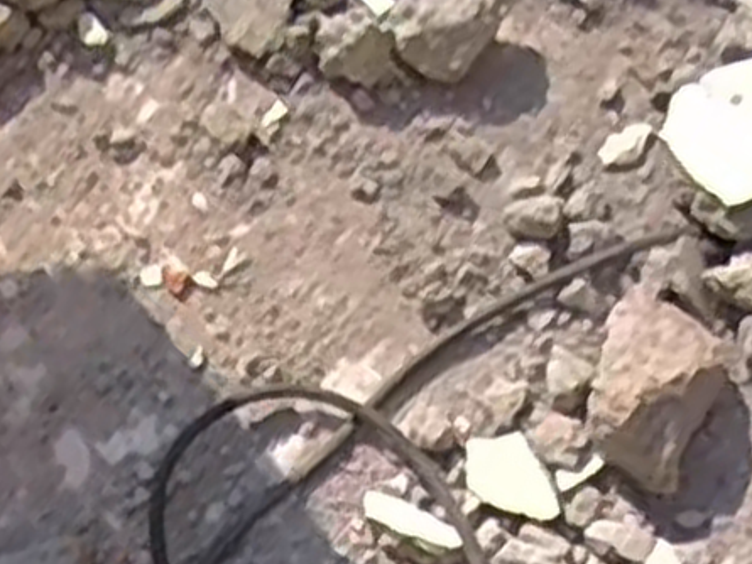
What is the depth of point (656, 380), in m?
0.571
